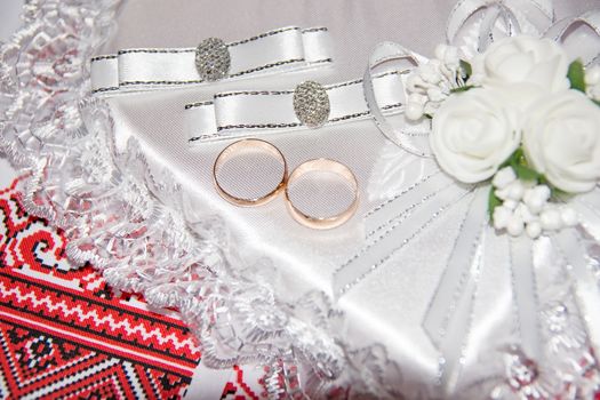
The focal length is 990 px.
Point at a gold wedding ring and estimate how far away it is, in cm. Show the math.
Location: (237, 152)
Edge pixels: (213, 173), (287, 167)
Apparent size = sqrt((287 - 213)^2 + (173 - 167)^2) = 74 px
Actual size ≈ 2.1 cm
Depth = focal length * actual size / apparent size = 990 * 2.1 / 74 = 28.1 cm
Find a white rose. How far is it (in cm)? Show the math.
Location: (474, 134)
Edge pixels: (452, 175), (497, 92)
Apparent size = sqrt((497 - 452)^2 + (175 - 92)^2) = 94 px
Actual size ≈ 2.4 cm
Depth = focal length * actual size / apparent size = 990 * 2.4 / 94 = 25.3 cm
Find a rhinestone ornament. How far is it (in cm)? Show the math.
Location: (311, 104)
Edge pixels: (305, 81), (317, 127)
Apparent size = sqrt((317 - 305)^2 + (127 - 81)^2) = 48 px
Actual size ≈ 1.3 cm
Depth = focal length * actual size / apparent size = 990 * 1.3 / 48 = 26.8 cm
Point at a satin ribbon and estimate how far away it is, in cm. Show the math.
Location: (184, 61)
Edge pixels: (93, 77), (330, 45)
Apparent size = sqrt((330 - 93)^2 + (77 - 45)^2) = 239 px
Actual size ≈ 7.2 cm
Depth = focal length * actual size / apparent size = 990 * 7.2 / 239 = 29.8 cm
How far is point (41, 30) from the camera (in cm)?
32.9
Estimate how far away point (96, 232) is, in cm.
30.0
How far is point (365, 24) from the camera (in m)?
0.302
